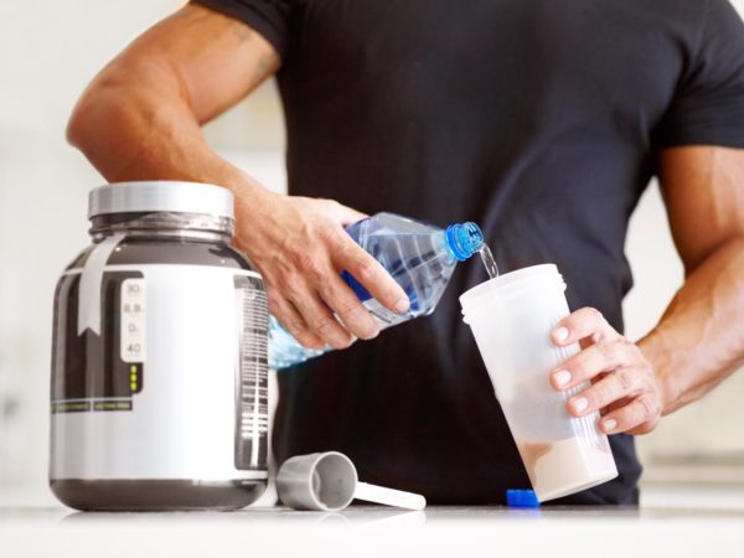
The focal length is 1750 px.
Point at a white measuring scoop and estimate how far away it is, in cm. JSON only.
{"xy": [334, 485], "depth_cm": 133.9}
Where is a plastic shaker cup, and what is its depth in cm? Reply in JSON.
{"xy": [527, 386], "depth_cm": 141.6}
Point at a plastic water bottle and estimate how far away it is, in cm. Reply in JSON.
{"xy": [403, 263], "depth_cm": 156.3}
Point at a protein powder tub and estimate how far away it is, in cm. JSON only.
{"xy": [159, 356], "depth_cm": 118.0}
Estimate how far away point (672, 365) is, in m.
1.806
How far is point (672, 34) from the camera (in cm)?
191.7
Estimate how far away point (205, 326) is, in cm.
119.0
